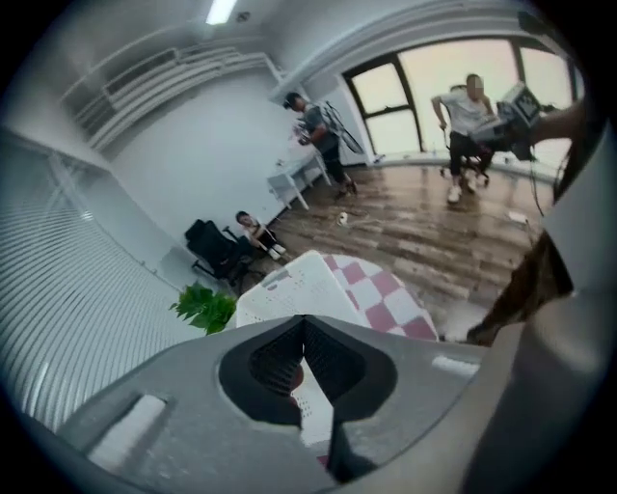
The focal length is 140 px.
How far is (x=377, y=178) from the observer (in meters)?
2.138

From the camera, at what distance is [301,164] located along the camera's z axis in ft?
7.109

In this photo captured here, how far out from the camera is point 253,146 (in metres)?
2.129

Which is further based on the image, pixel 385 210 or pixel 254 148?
pixel 254 148

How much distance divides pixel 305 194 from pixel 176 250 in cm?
247.2

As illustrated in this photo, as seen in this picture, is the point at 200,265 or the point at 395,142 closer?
the point at 200,265

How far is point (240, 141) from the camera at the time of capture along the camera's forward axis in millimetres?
1977

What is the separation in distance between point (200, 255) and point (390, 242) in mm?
2366

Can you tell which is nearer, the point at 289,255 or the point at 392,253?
the point at 392,253

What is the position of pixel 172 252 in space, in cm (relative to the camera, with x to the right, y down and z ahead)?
(-147.0, 8.1, 129.2)

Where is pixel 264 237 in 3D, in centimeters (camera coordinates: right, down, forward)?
(-54.9, -9.9, 196.1)

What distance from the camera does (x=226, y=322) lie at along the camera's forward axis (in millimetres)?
489

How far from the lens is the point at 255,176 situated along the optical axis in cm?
230.5

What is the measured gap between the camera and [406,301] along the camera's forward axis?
0.348m

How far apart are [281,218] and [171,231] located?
1838 millimetres

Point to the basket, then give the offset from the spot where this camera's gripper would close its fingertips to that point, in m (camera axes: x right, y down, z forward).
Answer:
(289, 286), offset (-0.048, 0.057, 0.272)

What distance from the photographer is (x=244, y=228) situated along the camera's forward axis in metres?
1.928

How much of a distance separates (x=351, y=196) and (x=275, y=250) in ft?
4.625
